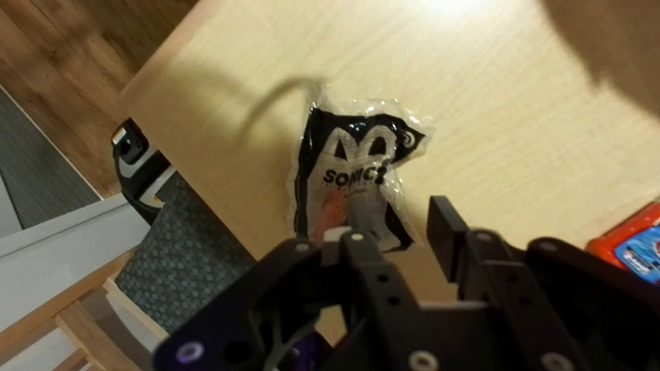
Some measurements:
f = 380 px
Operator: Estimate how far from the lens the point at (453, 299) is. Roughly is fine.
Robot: approximately 0.39 meters
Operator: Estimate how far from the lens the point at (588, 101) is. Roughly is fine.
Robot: approximately 0.33 meters
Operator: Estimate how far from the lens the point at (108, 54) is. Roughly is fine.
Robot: approximately 1.23 meters
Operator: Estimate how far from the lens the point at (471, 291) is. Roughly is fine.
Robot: approximately 0.12 meters
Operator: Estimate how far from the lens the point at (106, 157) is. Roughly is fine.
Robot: approximately 1.33 meters
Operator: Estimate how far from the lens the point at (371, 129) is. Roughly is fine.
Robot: approximately 0.33 meters
